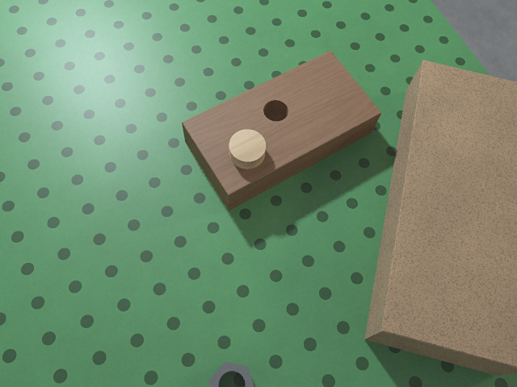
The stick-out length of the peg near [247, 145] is 1.2 cm.
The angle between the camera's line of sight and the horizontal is 67°.
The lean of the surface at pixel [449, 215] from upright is 90°.
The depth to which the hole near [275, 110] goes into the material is 1.4 cm.
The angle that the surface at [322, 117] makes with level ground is 0°.
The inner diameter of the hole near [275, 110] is 1.9 cm.
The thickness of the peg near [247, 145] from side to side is 2.6 cm.
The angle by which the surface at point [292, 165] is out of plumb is 1°.
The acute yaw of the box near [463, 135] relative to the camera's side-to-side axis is 75°.
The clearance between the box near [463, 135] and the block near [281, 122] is 2.2 cm.
